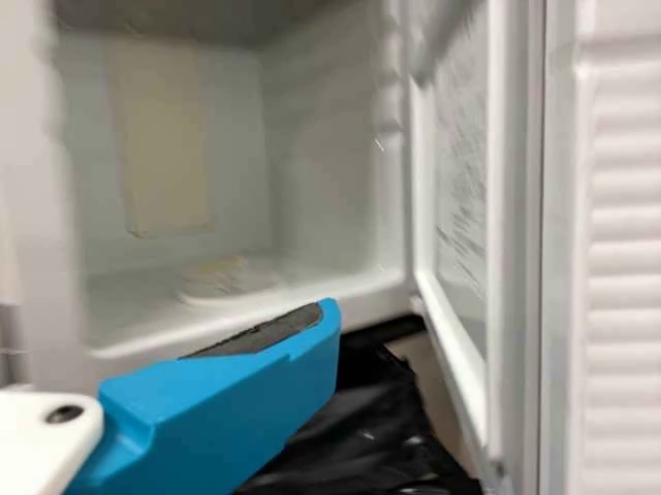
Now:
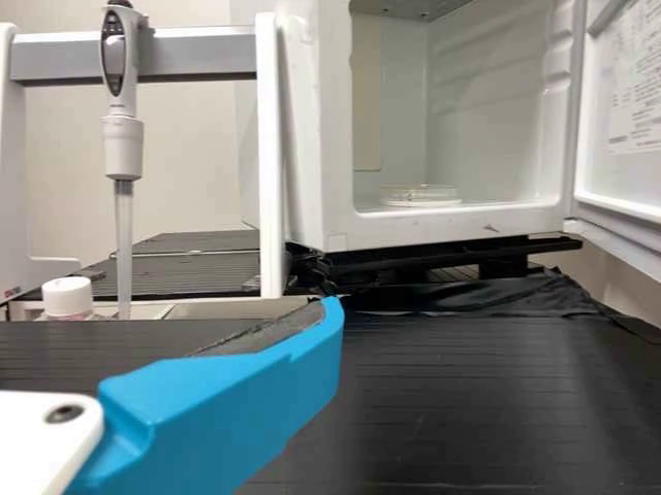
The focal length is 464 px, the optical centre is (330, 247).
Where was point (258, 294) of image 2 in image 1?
out of view
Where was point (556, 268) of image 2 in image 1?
[405, 362]
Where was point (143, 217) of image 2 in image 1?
out of view
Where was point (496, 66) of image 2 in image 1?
[329, 108]
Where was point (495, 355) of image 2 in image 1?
out of view
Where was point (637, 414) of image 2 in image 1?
out of view
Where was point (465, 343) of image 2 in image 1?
out of view
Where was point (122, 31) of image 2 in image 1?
out of view
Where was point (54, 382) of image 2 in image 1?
out of view
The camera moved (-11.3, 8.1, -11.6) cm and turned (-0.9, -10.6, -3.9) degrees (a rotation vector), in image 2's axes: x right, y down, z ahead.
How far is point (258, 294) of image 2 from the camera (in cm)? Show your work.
In image 1: out of view, so can't triangulate
Depth by eye ≈ 45.3 cm
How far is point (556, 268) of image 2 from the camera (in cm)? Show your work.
In image 1: (405, 362)
Lens distortion: small
Without the rotation = (405, 362) rotated by (0.9, 10.6, 3.9) degrees = (488, 368)
Shift in y = 368 - 268 = 100 px
Pixels from centre = 368 - 247 = 121 px
Depth = (focal length · move down - pixels from centre · move ahead) / shift = (464 · 8.1 - 121 · (-11.6)) / 100 = (3758.4 - (-1403.6)) / 100 = 5162 / 100 = 51.6 cm
